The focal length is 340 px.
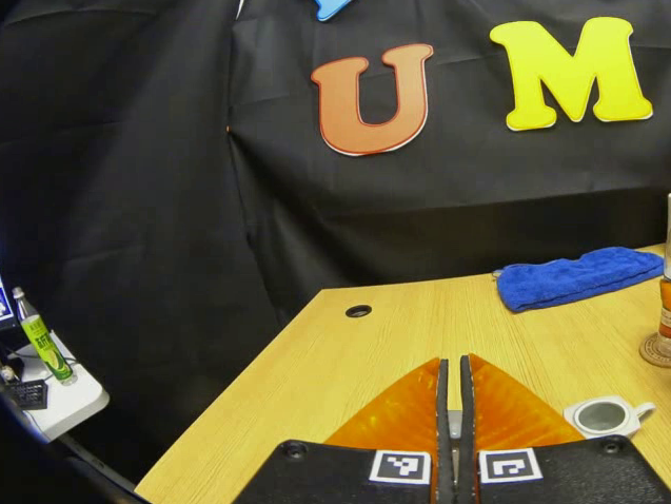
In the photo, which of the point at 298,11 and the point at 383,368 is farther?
the point at 298,11

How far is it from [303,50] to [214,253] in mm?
619

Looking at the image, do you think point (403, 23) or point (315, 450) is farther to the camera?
point (403, 23)

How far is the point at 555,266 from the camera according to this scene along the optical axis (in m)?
0.547

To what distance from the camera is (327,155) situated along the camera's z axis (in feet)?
2.466

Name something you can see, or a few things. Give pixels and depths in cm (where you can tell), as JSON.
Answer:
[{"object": "small white side table", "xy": [61, 400]}, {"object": "green bottle", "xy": [38, 340]}, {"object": "wooden bench", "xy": [375, 363], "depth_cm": 45.8}, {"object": "towel", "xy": [586, 277], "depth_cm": 46.7}]

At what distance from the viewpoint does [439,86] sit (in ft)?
2.054

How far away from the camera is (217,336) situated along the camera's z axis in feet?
2.596

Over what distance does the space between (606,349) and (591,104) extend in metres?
0.554

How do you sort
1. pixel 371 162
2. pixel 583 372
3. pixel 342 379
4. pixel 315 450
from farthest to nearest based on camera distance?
pixel 371 162 → pixel 342 379 → pixel 583 372 → pixel 315 450

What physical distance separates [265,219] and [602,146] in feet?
2.672

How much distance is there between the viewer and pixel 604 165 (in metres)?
0.497

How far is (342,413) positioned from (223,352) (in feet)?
1.749

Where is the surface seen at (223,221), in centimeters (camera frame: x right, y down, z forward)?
(-28.6, -7.6, 81.7)

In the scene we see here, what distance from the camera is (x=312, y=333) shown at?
588mm

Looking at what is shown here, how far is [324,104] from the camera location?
2.425ft

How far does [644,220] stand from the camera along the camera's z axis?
1.606 ft

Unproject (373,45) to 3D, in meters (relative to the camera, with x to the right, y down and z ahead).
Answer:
(0.049, -0.557, 0.676)
